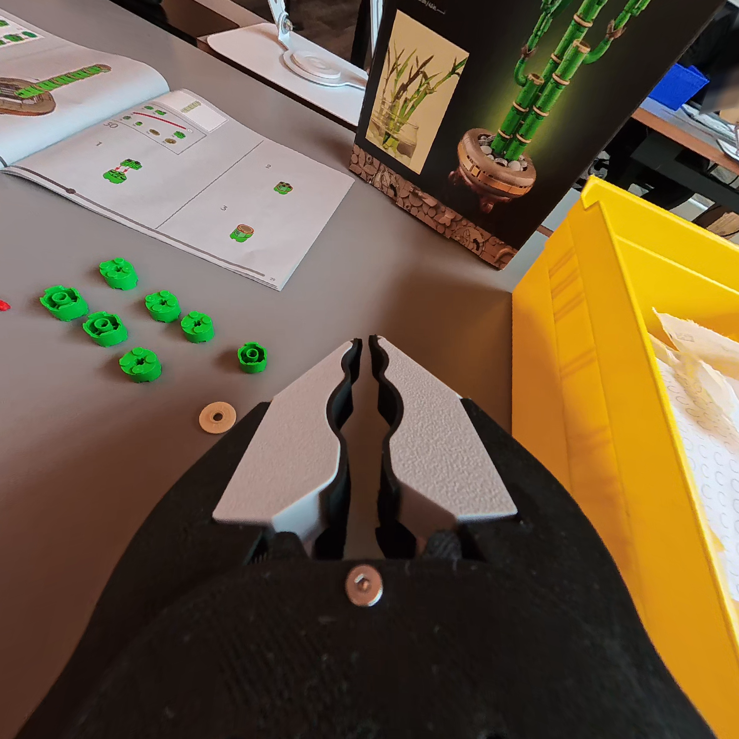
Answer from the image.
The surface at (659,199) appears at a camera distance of 1638 mm.
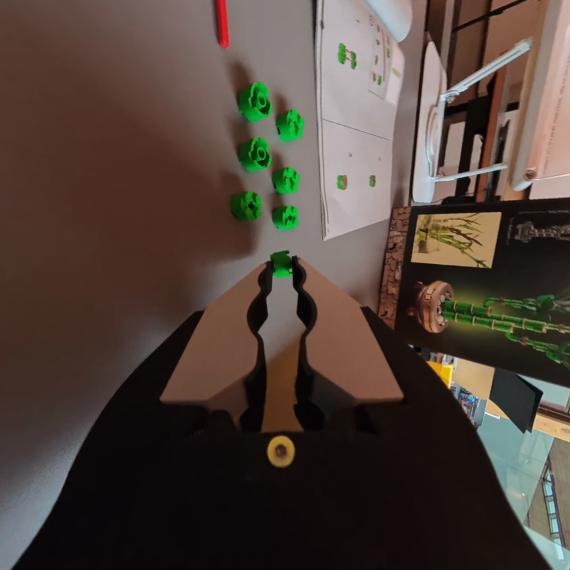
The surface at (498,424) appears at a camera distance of 3617 mm.
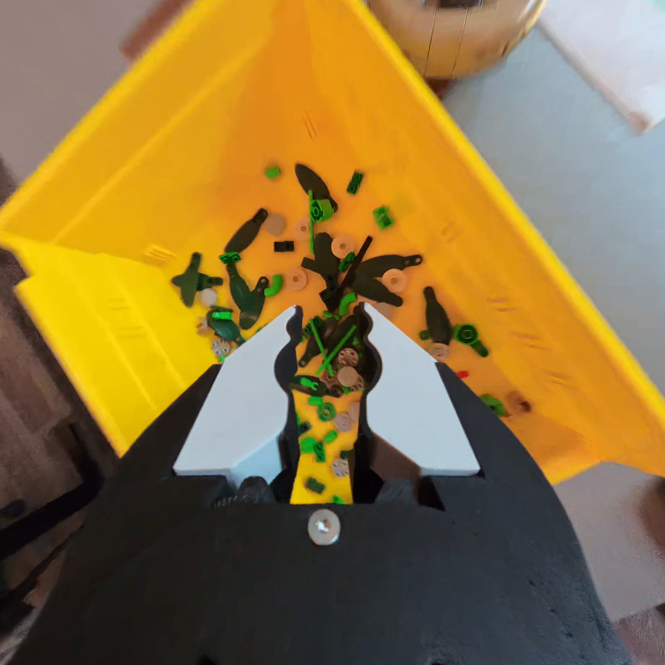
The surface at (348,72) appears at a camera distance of 142 mm.
